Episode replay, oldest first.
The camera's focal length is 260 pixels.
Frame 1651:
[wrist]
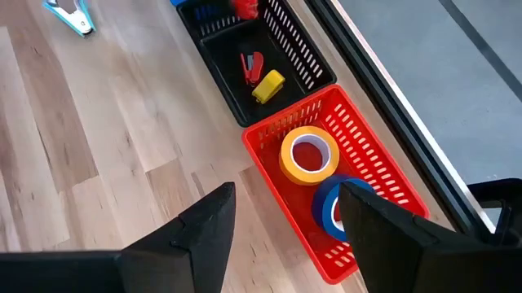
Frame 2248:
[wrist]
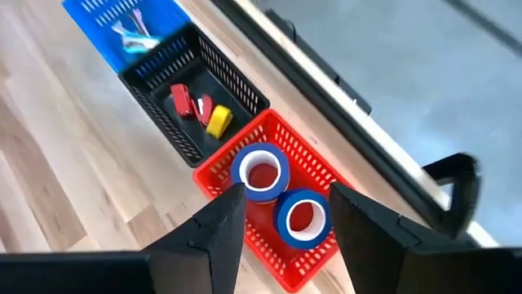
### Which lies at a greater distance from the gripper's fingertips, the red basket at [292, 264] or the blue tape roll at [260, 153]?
red basket

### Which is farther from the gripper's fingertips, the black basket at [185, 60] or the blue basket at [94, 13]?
blue basket

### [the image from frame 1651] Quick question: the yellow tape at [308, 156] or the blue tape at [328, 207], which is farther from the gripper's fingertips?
yellow tape

